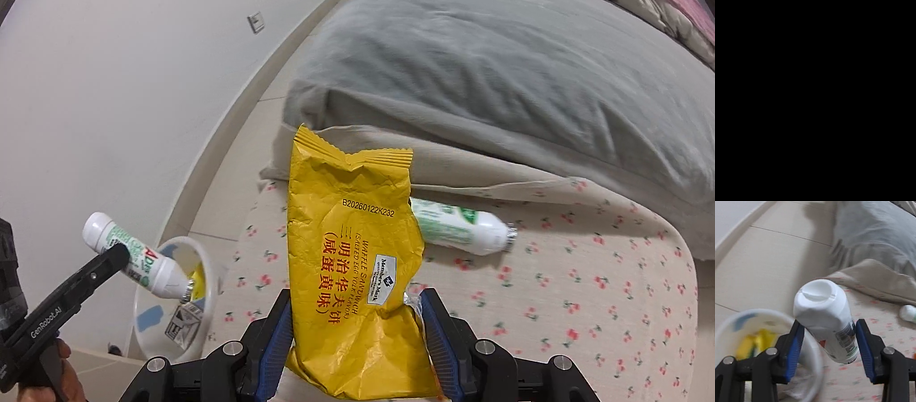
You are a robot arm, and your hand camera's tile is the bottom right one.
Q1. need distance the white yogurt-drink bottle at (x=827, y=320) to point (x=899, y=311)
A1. Just about 300 millimeters.

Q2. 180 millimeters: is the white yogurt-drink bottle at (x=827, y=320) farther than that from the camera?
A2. no

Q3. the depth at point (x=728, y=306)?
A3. Roughly 541 millimeters from the viewpoint.

